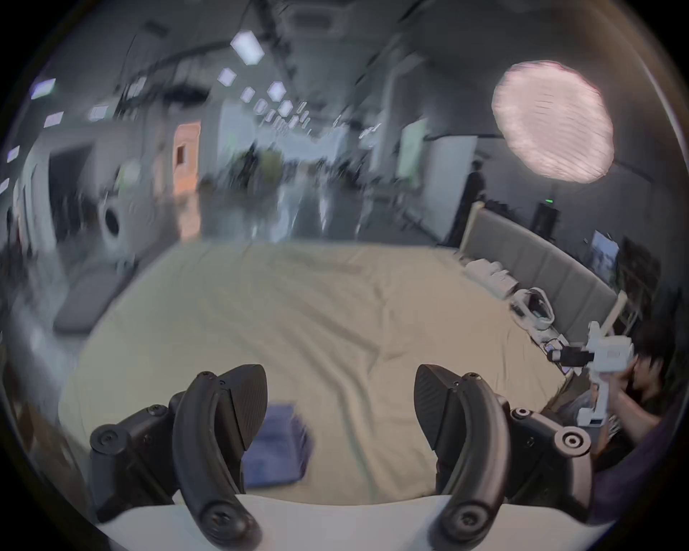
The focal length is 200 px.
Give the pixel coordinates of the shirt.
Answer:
[277, 447]

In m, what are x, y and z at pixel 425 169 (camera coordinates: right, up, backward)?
(1.640, 2.162, -3.568)

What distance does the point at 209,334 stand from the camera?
19.16 inches

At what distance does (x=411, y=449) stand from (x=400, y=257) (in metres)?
0.992

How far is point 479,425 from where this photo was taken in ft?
0.151

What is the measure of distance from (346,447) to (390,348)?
30.9cm

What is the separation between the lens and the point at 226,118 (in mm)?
4656

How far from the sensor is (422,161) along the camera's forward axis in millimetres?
3685

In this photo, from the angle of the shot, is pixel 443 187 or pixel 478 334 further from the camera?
pixel 443 187

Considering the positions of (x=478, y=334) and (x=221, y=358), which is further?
(x=478, y=334)

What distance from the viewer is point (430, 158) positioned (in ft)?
11.133

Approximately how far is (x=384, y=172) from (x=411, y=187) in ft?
7.741

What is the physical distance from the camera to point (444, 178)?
2943 mm

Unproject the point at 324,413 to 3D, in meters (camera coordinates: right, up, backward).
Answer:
(-0.042, -0.292, -0.372)

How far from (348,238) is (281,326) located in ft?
7.580

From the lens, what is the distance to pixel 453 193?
2721 millimetres

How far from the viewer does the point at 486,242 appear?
44.97 inches

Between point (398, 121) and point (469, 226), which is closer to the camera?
point (469, 226)
